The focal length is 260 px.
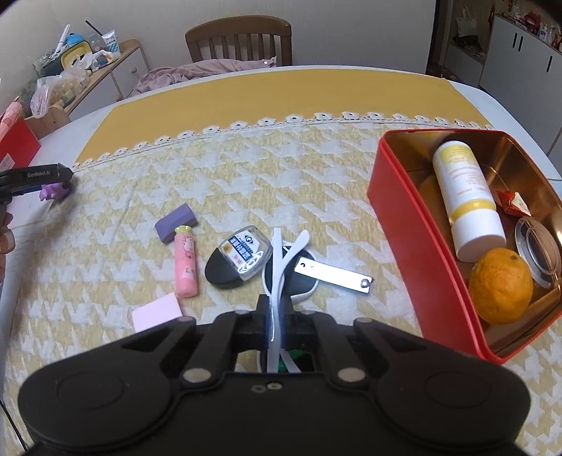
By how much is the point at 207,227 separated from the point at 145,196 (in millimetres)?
92

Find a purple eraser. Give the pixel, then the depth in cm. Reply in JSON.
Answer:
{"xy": [176, 223], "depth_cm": 21.3}

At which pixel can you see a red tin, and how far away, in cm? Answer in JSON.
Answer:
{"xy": [397, 225], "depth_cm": 17.8}

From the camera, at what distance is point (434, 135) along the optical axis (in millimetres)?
187

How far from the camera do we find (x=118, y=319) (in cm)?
18.4

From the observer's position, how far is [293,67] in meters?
0.392

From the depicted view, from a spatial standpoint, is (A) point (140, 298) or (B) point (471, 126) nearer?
(A) point (140, 298)

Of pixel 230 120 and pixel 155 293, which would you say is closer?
pixel 155 293

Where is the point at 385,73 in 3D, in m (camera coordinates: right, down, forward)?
(0.196, -0.298, 0.368)

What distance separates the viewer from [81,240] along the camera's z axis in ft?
0.766

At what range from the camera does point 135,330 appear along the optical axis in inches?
7.05

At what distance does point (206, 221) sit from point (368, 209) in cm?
14.4

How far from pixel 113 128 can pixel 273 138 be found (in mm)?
298

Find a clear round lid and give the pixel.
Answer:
[537,253]

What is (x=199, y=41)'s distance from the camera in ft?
2.622

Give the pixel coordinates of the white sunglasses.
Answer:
[281,267]

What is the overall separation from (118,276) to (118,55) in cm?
96.1

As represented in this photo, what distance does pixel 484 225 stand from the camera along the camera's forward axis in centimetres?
14.0

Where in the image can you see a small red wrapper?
(515, 203)

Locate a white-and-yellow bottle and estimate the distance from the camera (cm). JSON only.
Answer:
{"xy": [464, 200], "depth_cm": 15.9}

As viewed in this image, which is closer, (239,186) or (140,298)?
(140,298)

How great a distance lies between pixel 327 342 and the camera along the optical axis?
0.075 meters

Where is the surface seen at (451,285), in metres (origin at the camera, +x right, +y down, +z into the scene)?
(0.097, 0.025, 0.119)
